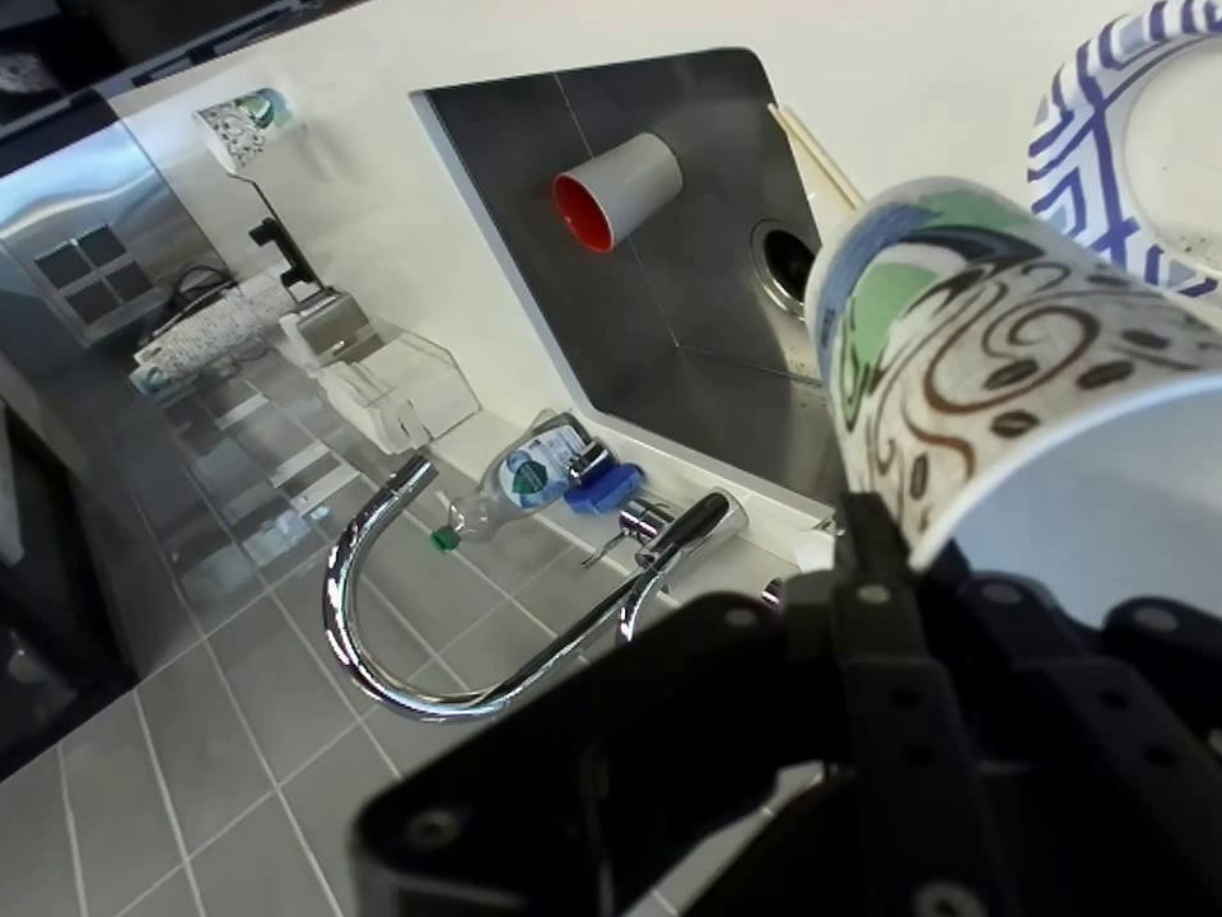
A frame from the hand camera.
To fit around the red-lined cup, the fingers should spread 8cm.
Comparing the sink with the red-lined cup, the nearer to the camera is the red-lined cup.
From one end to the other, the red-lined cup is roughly 13cm.
